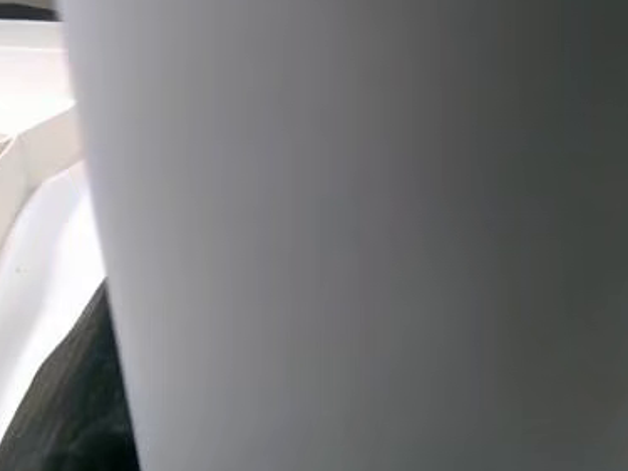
What's the camera-distance offset of pixel <0, 364> beyond pixel <168, 150>? In inches, please. A rough figure will do.
6
If I'm looking through this camera, how far away is pixel <396, 252>? In inches, please. A rough figure will do.
2
how far away is pixel <205, 128> from the camera in this shot
In inches, please. A rough figure will do.
2
Give me the range from the camera to pixel <618, 274>. In inches, please. A rough figure will do.
2
Less than 3.1 inches between the lens and pixel <186, 267>?
Yes.
So how far away from us is pixel <545, 304> in this picture? In inches, please. A rough figure will do.
2
Not the pixel distance, the real one: how far is pixel <0, 364> from pixel <168, 150>? In inches, please. A rough figure will do.
8
